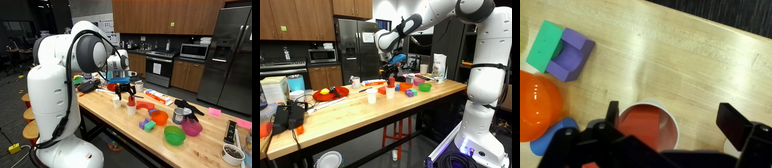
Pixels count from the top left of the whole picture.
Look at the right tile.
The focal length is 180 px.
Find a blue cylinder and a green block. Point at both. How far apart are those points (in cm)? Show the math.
Blue cylinder: pixel (544, 140), depth ≈ 29.7 cm
Green block: pixel (546, 46), depth ≈ 28.1 cm
Offset in the image plane ≈ 15.1 cm
Depth offset = 29.7 - 28.1 = 1.6 cm
Total distance = sqrt(offset in the image plane^2 + depth offset^2) = sqrt(15.1^2 + 1.6^2) = 15.2 cm
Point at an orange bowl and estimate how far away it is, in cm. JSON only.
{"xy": [522, 105], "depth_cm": 33.7}
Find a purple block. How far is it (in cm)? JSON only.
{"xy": [571, 57], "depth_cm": 29.4}
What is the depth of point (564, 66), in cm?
28.9
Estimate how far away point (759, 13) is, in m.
1.154
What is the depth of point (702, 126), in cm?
29.5
